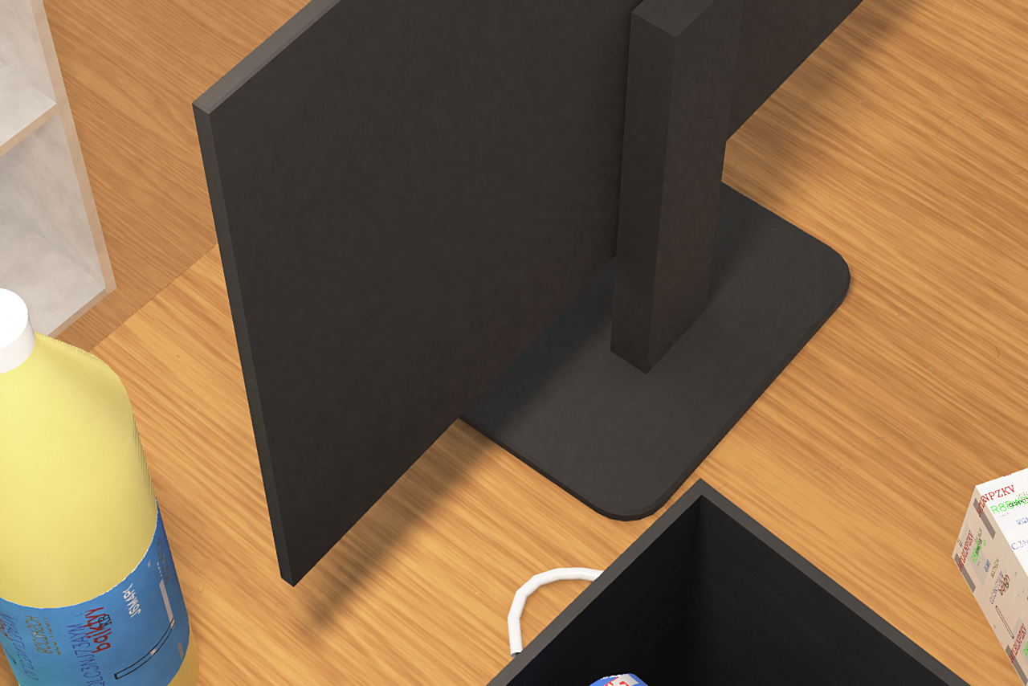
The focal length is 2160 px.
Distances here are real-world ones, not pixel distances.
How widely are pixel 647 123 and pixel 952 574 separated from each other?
0.976 feet

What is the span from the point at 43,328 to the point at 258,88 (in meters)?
1.478

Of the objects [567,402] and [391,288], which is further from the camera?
[567,402]

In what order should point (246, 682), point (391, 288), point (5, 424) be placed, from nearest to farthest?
point (5, 424), point (391, 288), point (246, 682)

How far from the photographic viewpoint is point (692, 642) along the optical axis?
1.002m

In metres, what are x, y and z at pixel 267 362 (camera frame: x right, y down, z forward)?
(-0.099, 0.008, 0.871)

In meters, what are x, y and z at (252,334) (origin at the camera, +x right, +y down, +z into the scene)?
(-0.102, -0.003, 0.848)

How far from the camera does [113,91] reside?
2.374 m

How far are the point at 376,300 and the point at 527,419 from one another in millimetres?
263

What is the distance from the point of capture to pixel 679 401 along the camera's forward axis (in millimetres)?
1176

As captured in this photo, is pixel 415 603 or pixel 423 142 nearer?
pixel 423 142

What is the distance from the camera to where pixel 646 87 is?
1005mm

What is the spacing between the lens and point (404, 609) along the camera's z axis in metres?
1.116

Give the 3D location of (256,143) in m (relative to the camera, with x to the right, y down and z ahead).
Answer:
(-0.092, -0.071, 0.772)

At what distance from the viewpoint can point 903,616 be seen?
1113 mm

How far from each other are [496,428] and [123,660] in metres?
0.259

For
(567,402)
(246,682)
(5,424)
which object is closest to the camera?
(5,424)

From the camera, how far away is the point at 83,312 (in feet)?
7.220

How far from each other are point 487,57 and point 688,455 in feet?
1.120

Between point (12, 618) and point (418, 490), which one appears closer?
point (12, 618)

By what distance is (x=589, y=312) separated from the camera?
121.0 centimetres

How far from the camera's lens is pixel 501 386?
118.2cm

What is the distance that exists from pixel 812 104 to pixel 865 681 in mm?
500
